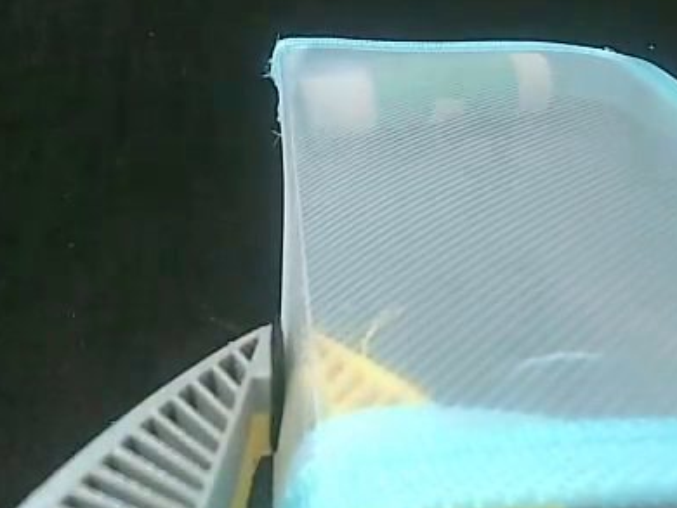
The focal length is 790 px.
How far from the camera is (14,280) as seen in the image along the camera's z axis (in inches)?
9.41

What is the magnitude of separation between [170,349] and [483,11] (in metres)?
0.15

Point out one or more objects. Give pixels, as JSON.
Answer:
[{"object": "translucent pouch", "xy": [554, 248]}]

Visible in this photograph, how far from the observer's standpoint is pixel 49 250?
9.46 inches

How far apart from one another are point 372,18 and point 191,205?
85 mm

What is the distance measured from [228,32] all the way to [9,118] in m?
0.07

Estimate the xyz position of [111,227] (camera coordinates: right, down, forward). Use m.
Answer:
(-0.068, -0.008, 0.241)

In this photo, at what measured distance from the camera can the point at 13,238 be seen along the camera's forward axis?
0.24 m

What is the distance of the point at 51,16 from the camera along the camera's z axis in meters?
0.25

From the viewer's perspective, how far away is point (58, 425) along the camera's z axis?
231 millimetres

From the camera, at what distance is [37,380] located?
0.23 m

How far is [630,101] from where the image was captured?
0.24 meters

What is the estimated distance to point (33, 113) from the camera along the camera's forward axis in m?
0.25

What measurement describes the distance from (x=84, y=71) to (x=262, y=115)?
0.189 feet

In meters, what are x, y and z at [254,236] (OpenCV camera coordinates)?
(-0.026, -0.005, 0.242)
